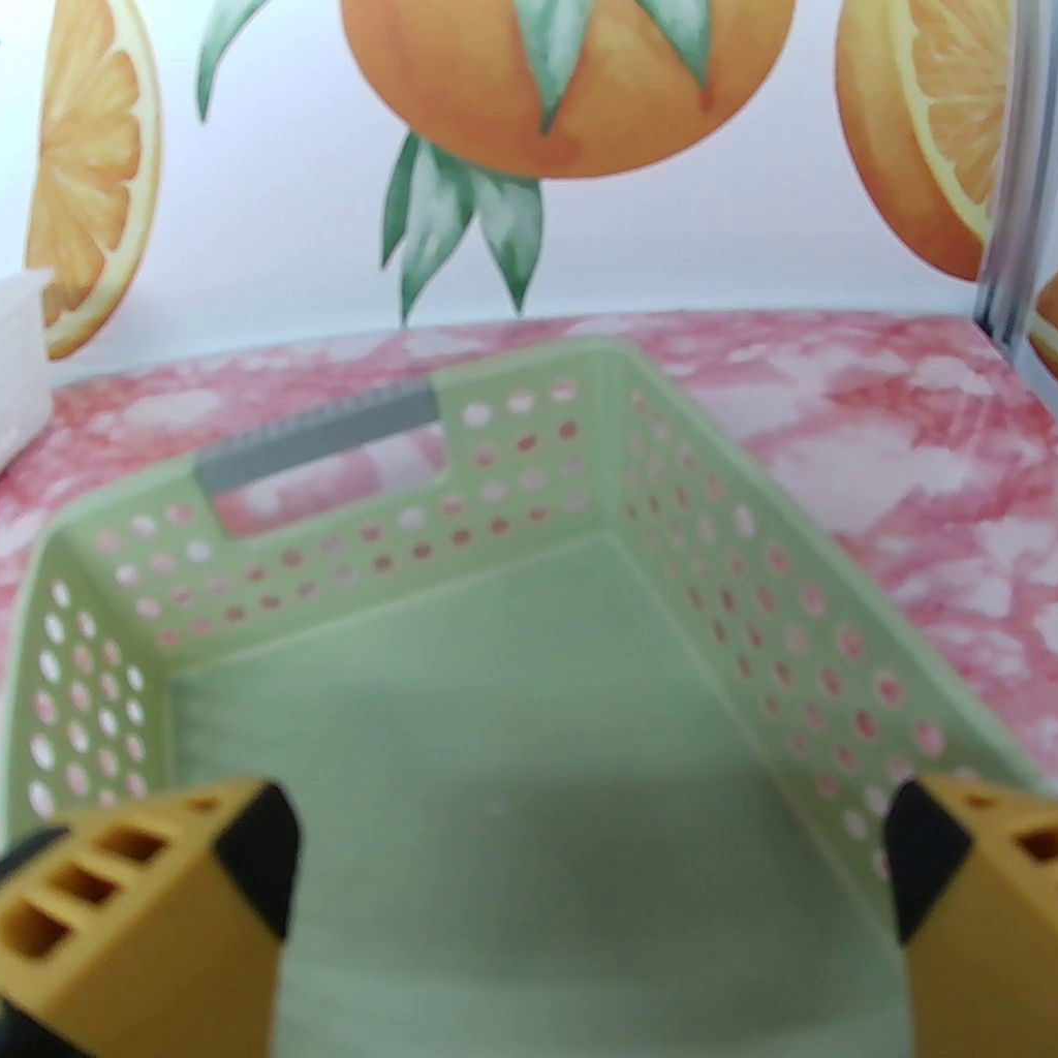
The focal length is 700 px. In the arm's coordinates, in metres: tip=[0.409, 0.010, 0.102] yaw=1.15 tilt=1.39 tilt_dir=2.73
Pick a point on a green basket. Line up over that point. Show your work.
Green basket: pixel (589, 721)
Spot straight below the gripper: (616, 969)
Offset right in the picture ≈ -0.007 m
Offset up in the picture ≈ 0.080 m
Picture right, in the arm's axes = (cos(yaw), sin(yaw)) = (cos(1.15), sin(1.15)) = (0.408, 0.913)
Picture up, in the arm's axes = (-sin(yaw), cos(yaw)) = (-0.913, 0.408)
Move = offset right × picture right + offset up × picture up = -0.007 × (0.408, 0.913) + 0.080 × (-0.913, 0.408) = (-0.076, 0.026) m
New position = tip + move = (0.409, 0.010) + (-0.076, 0.026) = (0.333, 0.036) m
Length of the move = √((-0.076)² + 0.026²) = 0.080 m
Lined up before moving (within 0.02 m)? 0.080 ≥ 0.02, so no
